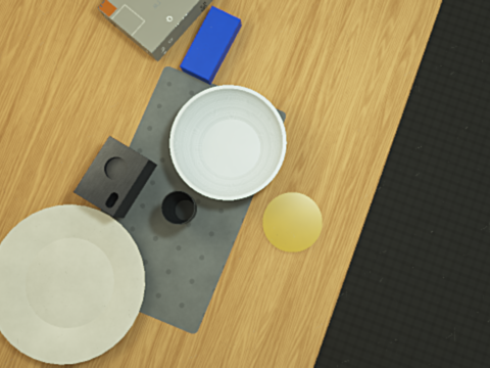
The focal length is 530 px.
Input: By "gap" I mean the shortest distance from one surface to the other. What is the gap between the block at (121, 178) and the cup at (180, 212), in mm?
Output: 54
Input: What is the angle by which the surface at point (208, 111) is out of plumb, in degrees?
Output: 44
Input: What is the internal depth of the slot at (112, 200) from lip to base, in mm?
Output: 25
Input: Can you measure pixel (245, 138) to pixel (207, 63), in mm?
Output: 136
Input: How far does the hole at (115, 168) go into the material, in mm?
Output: 11
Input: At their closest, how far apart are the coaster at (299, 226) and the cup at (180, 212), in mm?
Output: 107
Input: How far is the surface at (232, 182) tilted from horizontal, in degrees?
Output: 40
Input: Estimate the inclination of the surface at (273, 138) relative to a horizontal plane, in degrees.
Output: 50
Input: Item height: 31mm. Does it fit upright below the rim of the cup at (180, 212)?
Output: Yep.
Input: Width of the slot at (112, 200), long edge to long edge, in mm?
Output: 14
